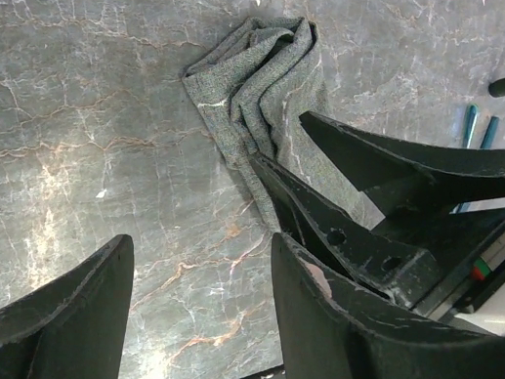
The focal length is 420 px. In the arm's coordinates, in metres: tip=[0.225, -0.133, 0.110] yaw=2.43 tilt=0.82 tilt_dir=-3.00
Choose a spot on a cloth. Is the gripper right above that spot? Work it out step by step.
Cloth: at (255, 83)
Where the gripper would land: (91, 179)
Error right in the picture ≈ 0.089 m
Error up in the picture ≈ 0.049 m
Picture right, in the arm's axes = (cos(yaw), sin(yaw)) = (cos(2.43), sin(2.43)) = (-0.757, 0.653)
Picture up, in the arm's axes = (-sin(yaw), cos(yaw)) = (-0.653, -0.757)
Move = error right × picture right + error up × picture up = 0.089 × (-0.757, 0.653) + 0.049 × (-0.653, -0.757) = (-0.099, 0.021) m
New position = tip + move = (0.225, -0.133) + (-0.099, 0.021) = (0.126, -0.112) m
Distance to move = √((-0.099)² + 0.021²) = 0.101 m
Lined up (within 0.02 m)? 0.101 ≥ 0.02, so no
